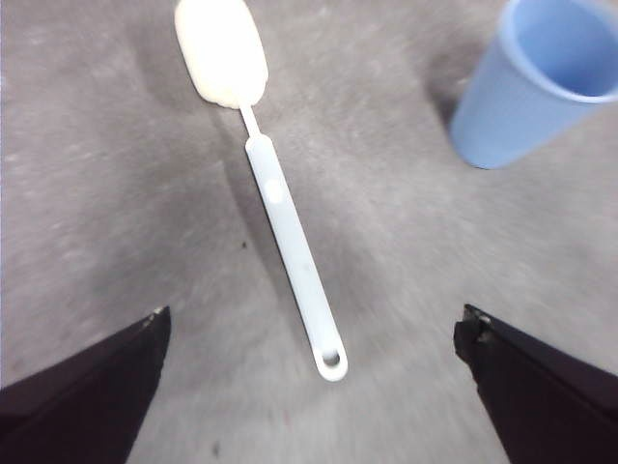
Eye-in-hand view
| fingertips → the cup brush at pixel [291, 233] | 17.8 centimeters |
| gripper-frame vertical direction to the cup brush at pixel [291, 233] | down |
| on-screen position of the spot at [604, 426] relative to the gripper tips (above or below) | below |
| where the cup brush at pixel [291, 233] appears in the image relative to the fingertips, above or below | above |
